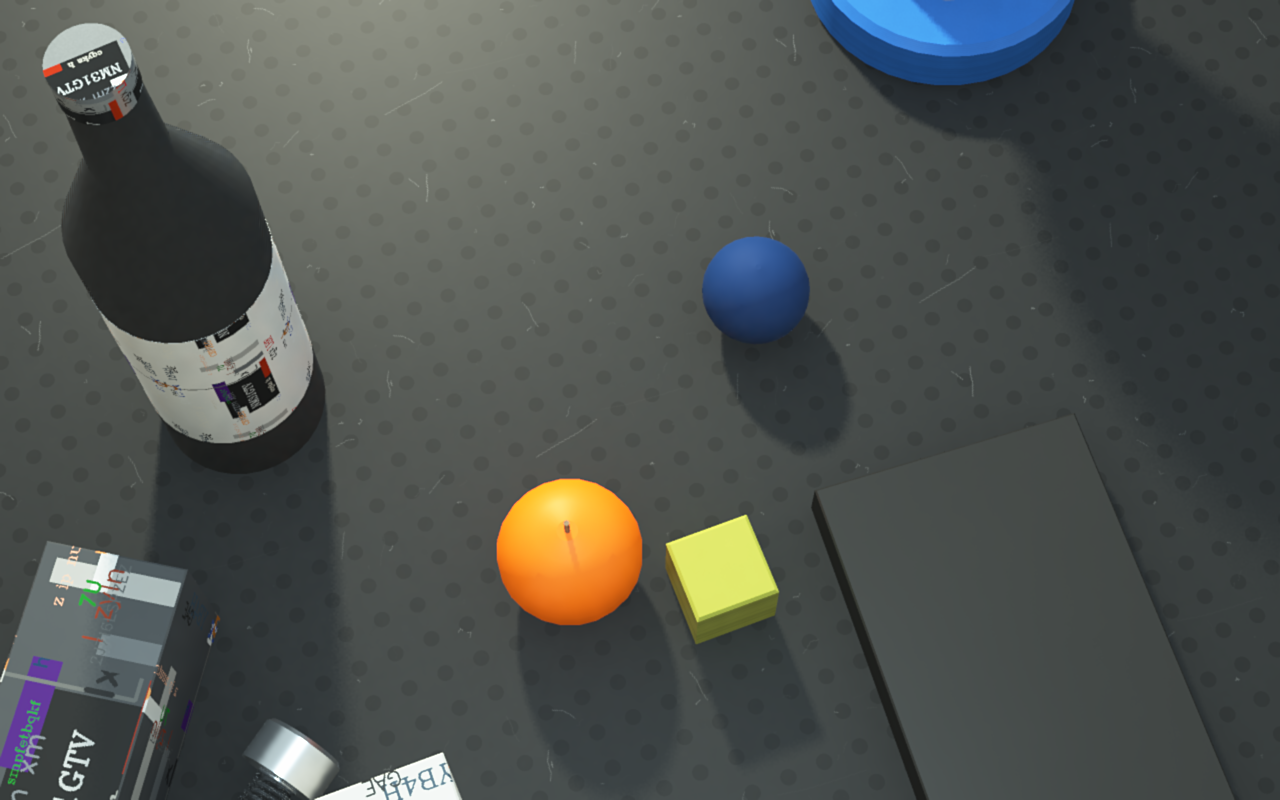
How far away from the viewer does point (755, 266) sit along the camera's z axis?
0.978 meters

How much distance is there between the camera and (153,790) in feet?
3.000

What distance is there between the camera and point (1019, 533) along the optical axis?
955mm

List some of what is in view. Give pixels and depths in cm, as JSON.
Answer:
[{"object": "bottle", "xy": [182, 266], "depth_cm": 81.3}, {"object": "block", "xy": [721, 579], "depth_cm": 93.5}]

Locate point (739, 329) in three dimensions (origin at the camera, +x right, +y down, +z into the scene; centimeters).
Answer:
(4.5, -3.2, 98.7)

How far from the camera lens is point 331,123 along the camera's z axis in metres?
1.064

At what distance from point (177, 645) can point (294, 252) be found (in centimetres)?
21.9

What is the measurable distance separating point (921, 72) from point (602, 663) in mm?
332

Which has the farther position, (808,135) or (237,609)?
(808,135)

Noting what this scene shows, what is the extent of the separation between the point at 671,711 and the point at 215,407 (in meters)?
0.238

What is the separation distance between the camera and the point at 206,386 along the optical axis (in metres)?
0.898

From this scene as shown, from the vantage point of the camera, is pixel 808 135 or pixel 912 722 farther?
pixel 808 135

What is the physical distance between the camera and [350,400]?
100.9 centimetres

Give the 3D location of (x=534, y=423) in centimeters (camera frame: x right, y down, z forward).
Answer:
(-4.9, 1.1, 100.4)

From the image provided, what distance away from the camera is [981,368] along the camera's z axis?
101.3cm

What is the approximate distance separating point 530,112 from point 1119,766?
42.1 cm

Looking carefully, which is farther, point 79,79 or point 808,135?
point 808,135

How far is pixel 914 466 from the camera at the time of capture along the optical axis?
0.968 m
